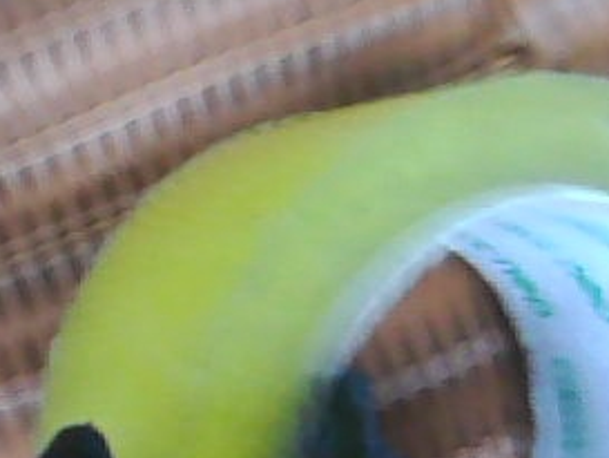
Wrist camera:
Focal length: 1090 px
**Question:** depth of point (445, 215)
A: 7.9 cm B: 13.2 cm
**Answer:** B: 13.2 cm

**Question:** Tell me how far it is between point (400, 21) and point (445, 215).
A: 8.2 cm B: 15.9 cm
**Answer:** A: 8.2 cm

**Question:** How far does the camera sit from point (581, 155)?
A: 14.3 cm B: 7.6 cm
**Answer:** A: 14.3 cm

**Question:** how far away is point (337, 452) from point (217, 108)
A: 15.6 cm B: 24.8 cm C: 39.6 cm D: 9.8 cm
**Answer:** D: 9.8 cm

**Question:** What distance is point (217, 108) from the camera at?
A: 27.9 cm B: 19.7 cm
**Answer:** B: 19.7 cm

